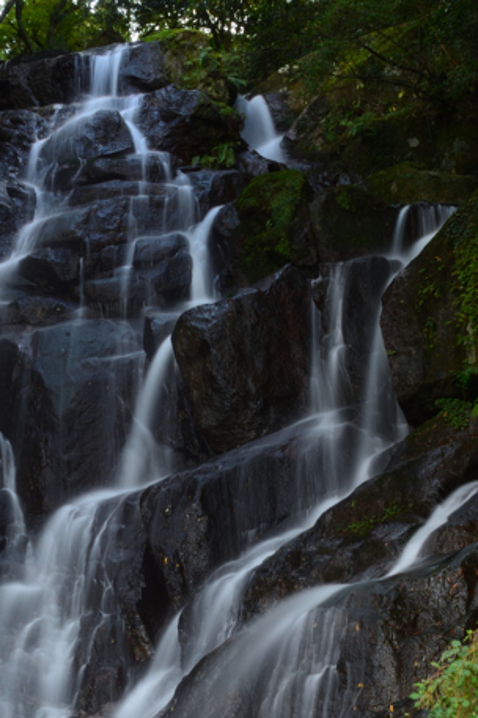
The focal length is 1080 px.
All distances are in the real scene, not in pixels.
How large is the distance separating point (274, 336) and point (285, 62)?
474 inches

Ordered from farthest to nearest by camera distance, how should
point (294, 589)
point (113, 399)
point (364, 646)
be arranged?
point (113, 399) > point (294, 589) > point (364, 646)

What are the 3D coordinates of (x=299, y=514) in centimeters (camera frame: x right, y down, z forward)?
(74, 190, 1312)

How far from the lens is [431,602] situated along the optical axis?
8869 millimetres

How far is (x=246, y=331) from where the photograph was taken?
49.6ft

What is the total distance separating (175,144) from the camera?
22002mm

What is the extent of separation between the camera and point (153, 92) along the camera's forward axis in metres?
24.0

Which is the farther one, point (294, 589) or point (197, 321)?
point (197, 321)

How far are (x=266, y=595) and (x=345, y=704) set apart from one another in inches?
92.2

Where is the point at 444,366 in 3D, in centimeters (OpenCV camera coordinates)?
(233, 11, 1252)

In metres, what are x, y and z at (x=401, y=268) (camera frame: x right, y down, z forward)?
(2.26, -1.22, 15.50)

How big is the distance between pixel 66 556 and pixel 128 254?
20.8ft

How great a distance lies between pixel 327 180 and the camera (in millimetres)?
20825

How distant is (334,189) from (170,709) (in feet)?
32.3

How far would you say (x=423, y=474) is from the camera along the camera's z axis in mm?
11648

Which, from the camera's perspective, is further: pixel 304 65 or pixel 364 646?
pixel 304 65

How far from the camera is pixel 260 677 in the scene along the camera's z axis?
30.5 feet

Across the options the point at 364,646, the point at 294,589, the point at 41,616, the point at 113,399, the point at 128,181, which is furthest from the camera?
the point at 128,181

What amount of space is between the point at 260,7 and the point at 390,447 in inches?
641

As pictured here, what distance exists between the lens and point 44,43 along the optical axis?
34348mm

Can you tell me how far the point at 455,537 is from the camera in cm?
1002

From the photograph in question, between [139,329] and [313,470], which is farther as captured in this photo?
[139,329]

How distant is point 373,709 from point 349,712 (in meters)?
0.22
